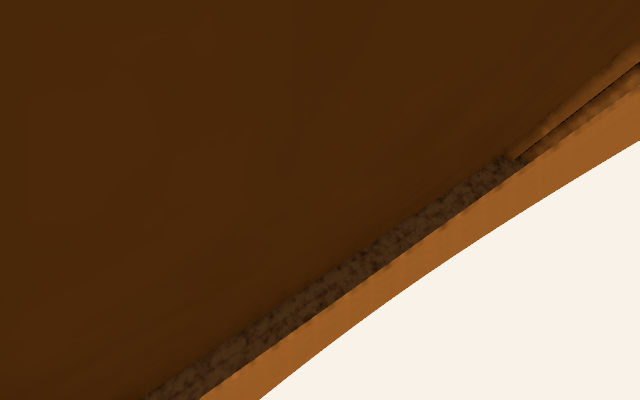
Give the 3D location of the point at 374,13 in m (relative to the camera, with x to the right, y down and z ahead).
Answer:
(0.038, -0.130, 0.173)

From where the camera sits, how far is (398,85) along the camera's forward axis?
0.263 m

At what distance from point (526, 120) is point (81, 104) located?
1.338 metres

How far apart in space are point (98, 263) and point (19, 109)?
158 millimetres

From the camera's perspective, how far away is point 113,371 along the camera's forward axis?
1.682 ft

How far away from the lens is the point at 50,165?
13.3 cm

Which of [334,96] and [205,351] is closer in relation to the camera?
[334,96]

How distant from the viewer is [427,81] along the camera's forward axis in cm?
29.2

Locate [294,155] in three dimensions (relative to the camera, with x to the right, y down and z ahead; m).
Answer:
(-0.026, -0.046, 0.257)

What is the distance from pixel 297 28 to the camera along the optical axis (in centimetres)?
15.0

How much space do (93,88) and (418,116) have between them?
1.158 ft

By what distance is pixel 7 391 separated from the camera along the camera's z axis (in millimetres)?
314

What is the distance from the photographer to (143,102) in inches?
5.27

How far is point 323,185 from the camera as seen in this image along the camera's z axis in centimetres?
36.2

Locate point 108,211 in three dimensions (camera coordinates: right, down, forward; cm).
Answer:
(-15.2, 0.8, 17.9)

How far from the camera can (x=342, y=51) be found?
184 mm

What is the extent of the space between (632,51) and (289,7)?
157.3 cm

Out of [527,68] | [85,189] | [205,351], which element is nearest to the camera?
[85,189]

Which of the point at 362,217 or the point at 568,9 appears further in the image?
the point at 362,217

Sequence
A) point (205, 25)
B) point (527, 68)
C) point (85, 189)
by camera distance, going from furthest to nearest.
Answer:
point (527, 68) → point (85, 189) → point (205, 25)

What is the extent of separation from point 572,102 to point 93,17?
5.797ft

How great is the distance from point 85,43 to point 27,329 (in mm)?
291

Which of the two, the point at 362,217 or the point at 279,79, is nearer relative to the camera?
the point at 279,79
